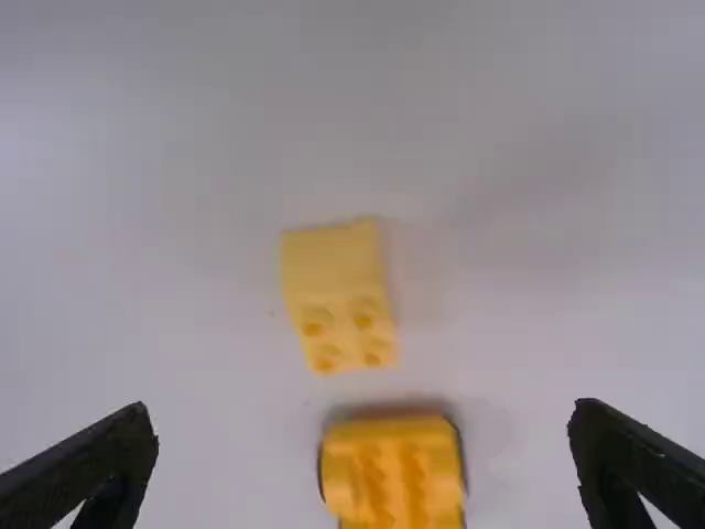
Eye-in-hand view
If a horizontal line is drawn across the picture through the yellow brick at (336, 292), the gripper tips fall below it.
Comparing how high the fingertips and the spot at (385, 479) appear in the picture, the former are higher.
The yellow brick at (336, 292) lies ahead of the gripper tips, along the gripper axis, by 5 centimeters.
